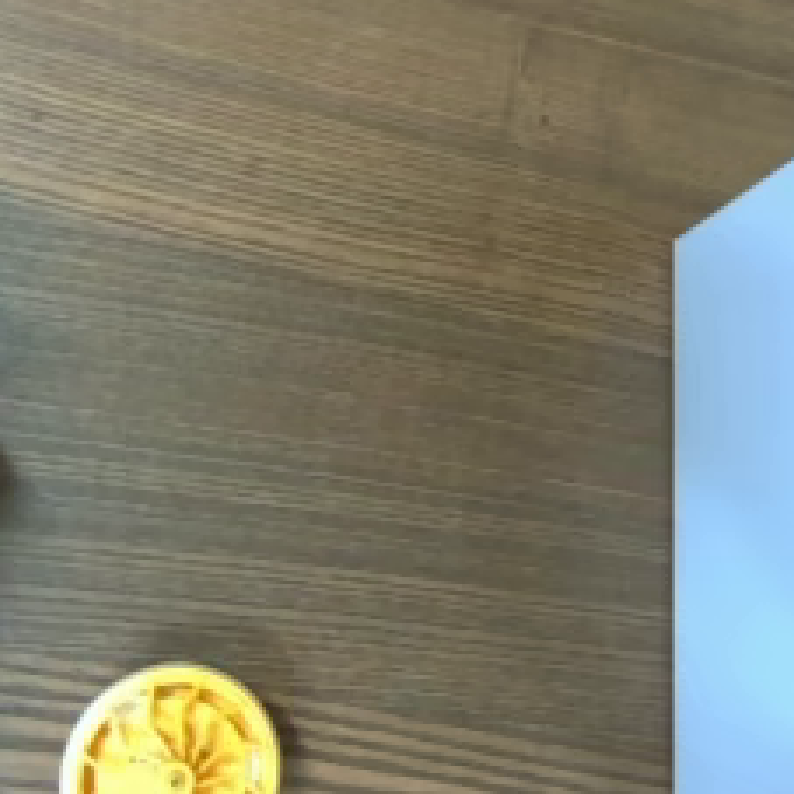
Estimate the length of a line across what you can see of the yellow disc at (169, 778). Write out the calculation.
Actual size ≈ 5.1 cm
Opposite edges: (61, 778), (278, 778)
Size in pixels = 278 - 61 = 217 px
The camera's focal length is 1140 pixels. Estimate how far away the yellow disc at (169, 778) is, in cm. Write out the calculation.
Distance from the camera = focal length × actual size / size in pixels = 1140 × 5.1 / 217 = 26.8 cm
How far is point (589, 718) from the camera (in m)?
0.327
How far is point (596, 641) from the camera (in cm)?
33.4
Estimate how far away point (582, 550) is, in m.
0.339
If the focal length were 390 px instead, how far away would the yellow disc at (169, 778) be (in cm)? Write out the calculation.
Distance from the camera = focal length × actual size / size in pixels = 390 × 5.1 / 217 = 9.2 cm
